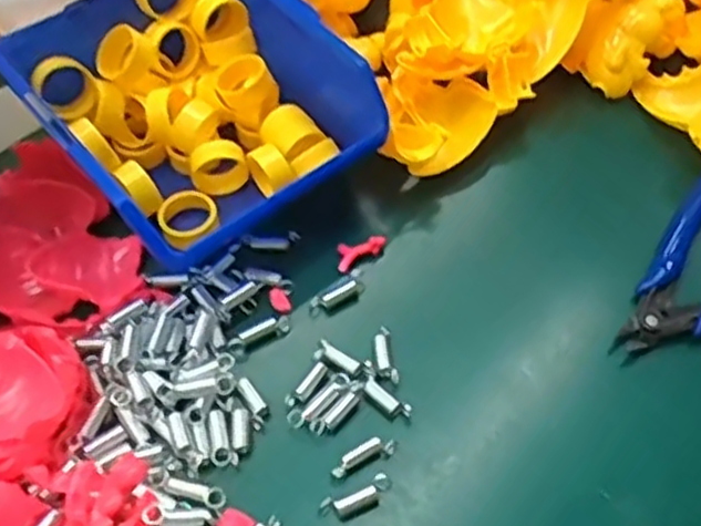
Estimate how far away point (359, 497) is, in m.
0.284
